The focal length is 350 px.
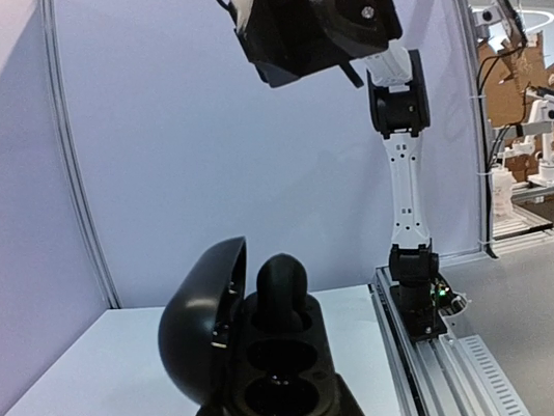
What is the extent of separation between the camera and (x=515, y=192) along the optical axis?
3.555 feet

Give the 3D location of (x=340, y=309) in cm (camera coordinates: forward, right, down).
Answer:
(70.4, 13.2, 21.1)

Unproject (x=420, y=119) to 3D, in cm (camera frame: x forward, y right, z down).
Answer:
(50.4, 22.2, -13.6)

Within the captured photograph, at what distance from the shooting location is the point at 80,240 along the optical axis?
862mm

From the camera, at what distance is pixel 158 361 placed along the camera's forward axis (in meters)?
0.623

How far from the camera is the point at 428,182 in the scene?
0.781m

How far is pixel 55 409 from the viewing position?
1.589 ft

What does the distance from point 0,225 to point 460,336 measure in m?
0.914

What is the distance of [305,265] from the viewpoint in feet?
2.780

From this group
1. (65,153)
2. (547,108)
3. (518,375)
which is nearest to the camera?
(518,375)

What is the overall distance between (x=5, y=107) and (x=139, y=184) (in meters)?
0.394

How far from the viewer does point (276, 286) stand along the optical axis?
9.7 cm

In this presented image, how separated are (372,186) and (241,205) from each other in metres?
0.311

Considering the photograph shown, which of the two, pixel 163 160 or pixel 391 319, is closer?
pixel 391 319

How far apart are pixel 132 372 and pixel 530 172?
1.549 meters

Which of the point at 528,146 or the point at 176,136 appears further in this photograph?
the point at 528,146

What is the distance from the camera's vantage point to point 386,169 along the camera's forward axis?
0.778 m

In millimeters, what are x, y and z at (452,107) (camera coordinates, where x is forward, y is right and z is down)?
(731, 410, -234)

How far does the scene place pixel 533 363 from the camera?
0.397 m

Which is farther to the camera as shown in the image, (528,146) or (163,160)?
(528,146)

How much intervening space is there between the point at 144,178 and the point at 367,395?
0.697 meters

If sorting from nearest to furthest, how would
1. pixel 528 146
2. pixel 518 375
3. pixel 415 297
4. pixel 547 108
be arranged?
pixel 518 375
pixel 415 297
pixel 547 108
pixel 528 146

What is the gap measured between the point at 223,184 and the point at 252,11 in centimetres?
67.7
